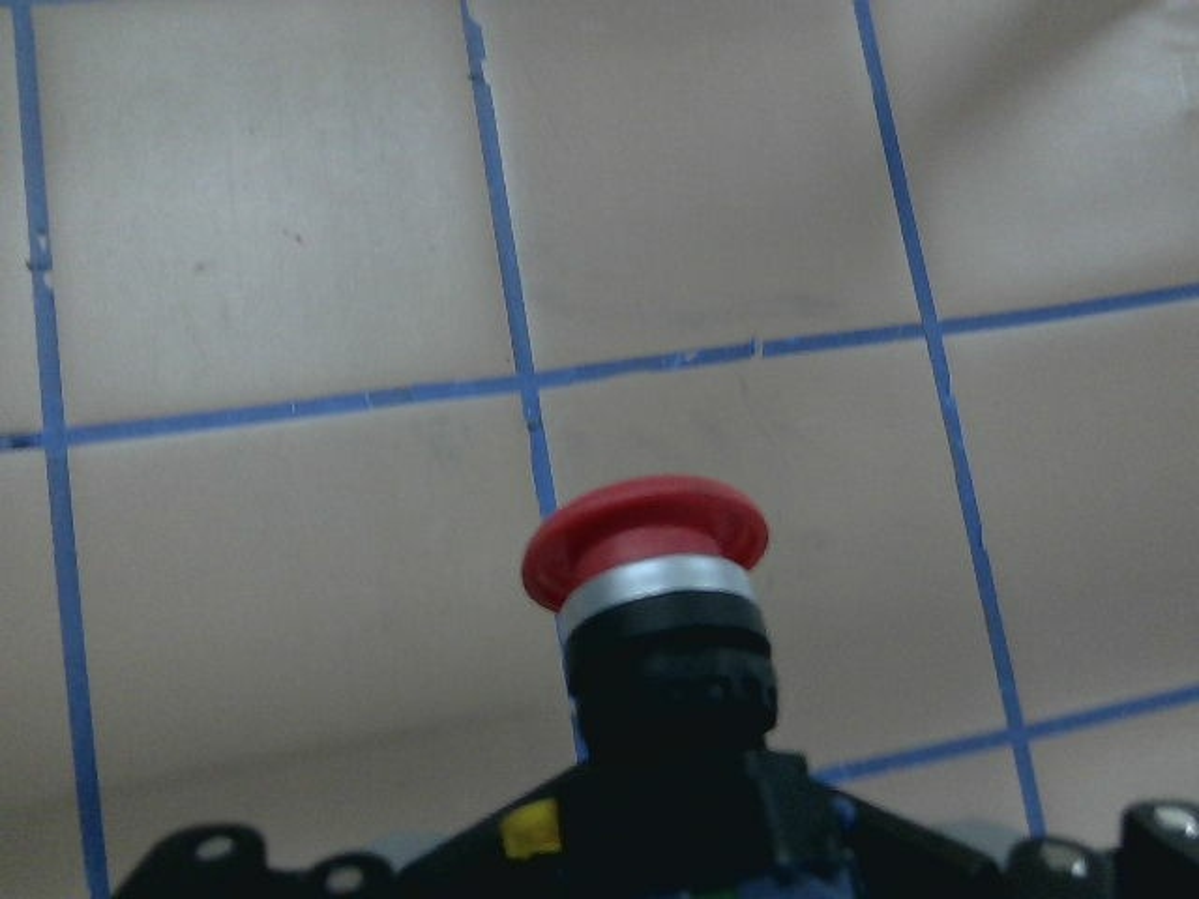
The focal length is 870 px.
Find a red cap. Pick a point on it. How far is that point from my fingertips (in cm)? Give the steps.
Where the fingertips would meet: pixel (667, 763), depth ≈ 16.0 cm
Red cap: pixel (634, 519), depth ≈ 14.3 cm
Forward = object depth − fingertip depth = 14.3 − 16.0 = -1.7 cm
Right of the fingertips ≈ -0.7 cm
Down from the fingertips ≈ -4.6 cm
Straight-line distance = √(forward² + right² + down²) = √((-1.7)² + (-0.7)² + (-4.6)²) = 5.0 cm
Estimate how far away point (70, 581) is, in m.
0.428
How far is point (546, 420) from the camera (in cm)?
47.2
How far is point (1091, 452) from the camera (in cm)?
51.4
